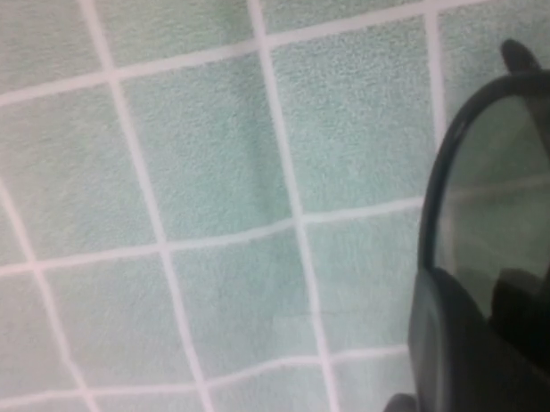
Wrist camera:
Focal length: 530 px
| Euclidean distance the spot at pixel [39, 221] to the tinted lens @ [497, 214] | 119 mm |
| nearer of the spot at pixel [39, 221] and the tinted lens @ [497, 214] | the tinted lens @ [497, 214] |
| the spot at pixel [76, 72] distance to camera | 133 mm |
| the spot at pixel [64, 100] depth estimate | 136 mm |
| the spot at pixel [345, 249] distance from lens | 151 mm |
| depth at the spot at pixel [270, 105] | 135 mm |
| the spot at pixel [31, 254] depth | 153 mm |
